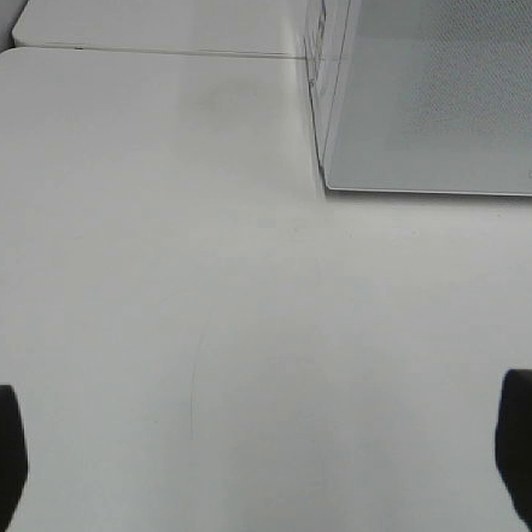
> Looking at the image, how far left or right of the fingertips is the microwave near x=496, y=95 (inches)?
right 7.4 inches
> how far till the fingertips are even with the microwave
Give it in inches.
14.3 inches
